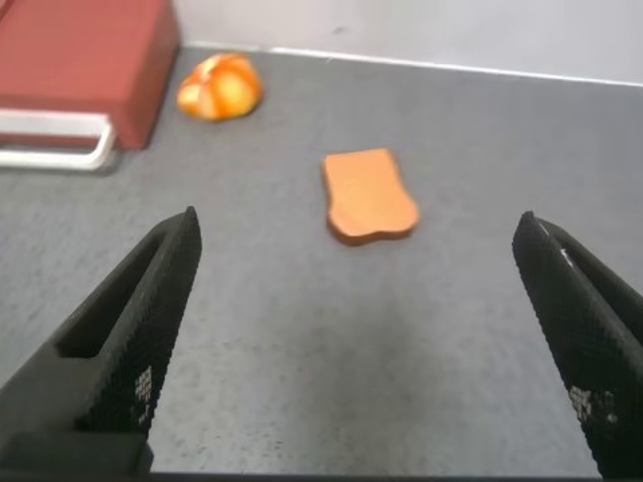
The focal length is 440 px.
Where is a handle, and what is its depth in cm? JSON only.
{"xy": [3, 121], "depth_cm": 46.5}
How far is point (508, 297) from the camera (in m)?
0.437
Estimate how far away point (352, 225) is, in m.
0.449
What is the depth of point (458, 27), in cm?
57.6
